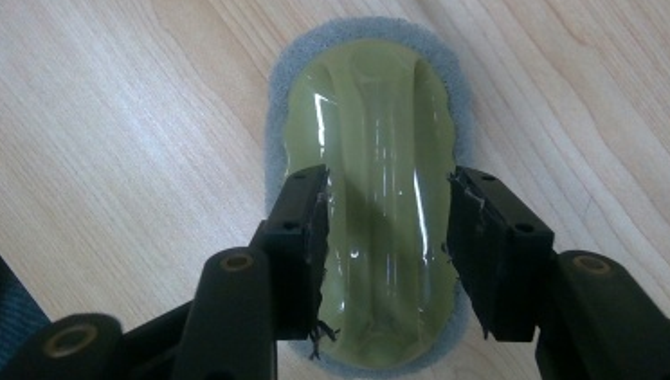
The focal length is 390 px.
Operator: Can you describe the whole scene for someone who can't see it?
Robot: A glossy green, rounded oblong object with a blue-grey, spongy-looking border lies on a pale wood-grain surface. Two black gripper jaws reach in from the bottom, one on each side of it. A bit of dark blue shows in the lower left corner.
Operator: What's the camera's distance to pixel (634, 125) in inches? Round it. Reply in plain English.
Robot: It's 7 inches away.
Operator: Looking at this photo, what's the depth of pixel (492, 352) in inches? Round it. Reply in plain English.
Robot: Pixel (492, 352) sits about 7 inches away.
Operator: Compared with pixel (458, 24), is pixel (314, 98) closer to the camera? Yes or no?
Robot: yes
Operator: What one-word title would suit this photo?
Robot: Grasping
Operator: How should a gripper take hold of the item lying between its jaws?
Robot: Close the jaws gently and evenly on both long sides, since the shiny surface could be slippery.
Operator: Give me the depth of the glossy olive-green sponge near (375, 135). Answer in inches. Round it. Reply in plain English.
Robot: Somewhere near 4 inches.
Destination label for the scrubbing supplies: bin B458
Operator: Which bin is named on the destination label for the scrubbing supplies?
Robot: The label names bin B458.
